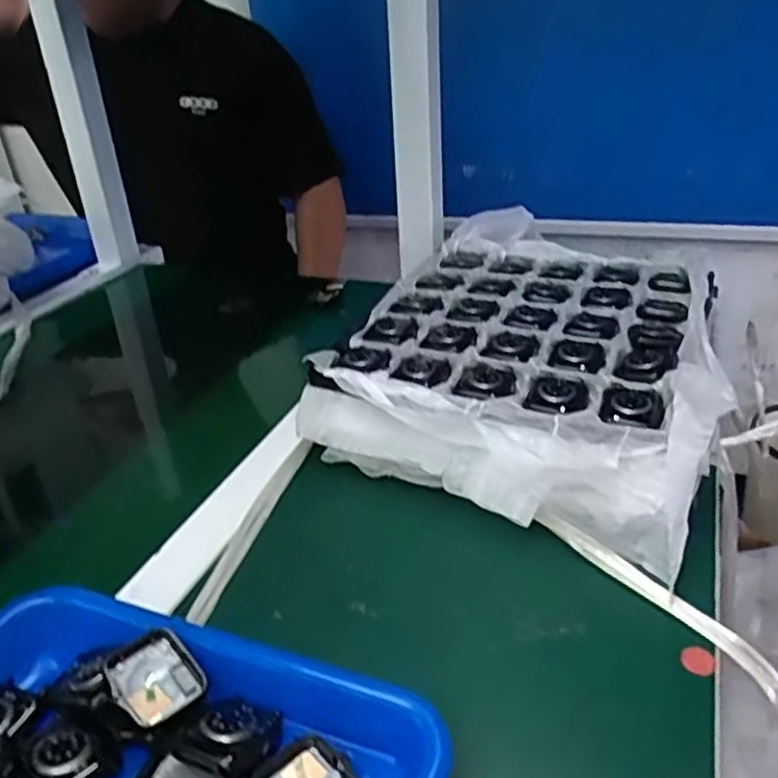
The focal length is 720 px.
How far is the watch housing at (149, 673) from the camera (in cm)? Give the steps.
Endpoints: (115, 704), (190, 653)
Real size ≈ 4.2 cm
Size in pixels = √((190 - 115)² + (704 - 653)²) = 91 px
Depth = focal length · real size / size in pixels = 720 · 4.2 / 91 = 33.2 cm
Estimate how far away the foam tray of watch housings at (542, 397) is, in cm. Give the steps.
Endpoints: (307, 358), (693, 495)
Real size ≈ 32.3 cm
Size in pixels = √((693 - 307)² + (495 - 358)²) = 410 px
Depth = focal length · real size / size in pixels = 720 · 32.3 / 410 = 56.7 cm
